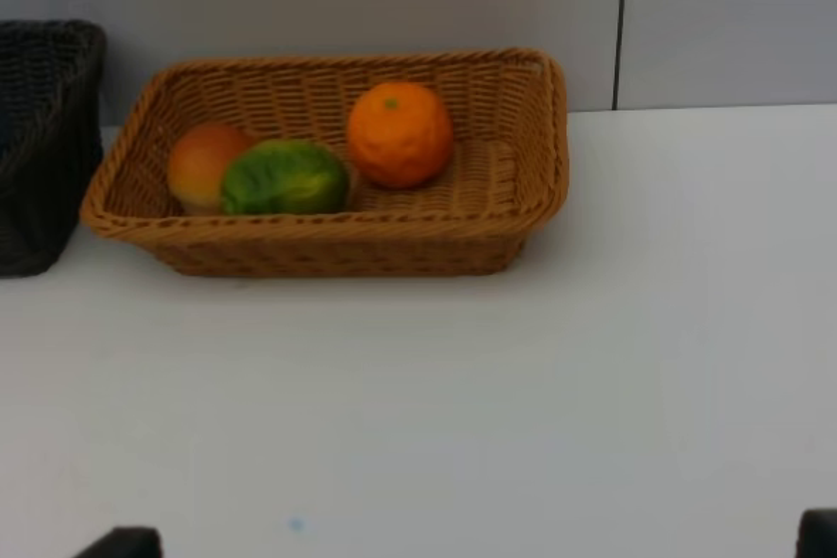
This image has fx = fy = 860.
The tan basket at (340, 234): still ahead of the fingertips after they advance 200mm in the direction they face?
yes

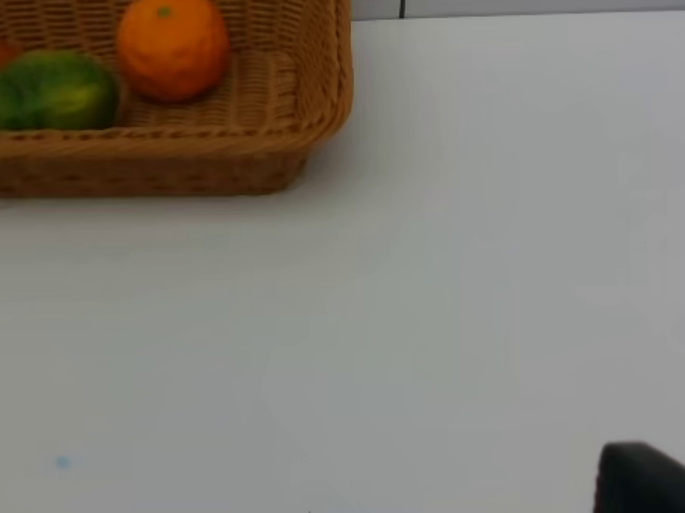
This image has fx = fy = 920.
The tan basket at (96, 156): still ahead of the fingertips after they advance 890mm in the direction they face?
no

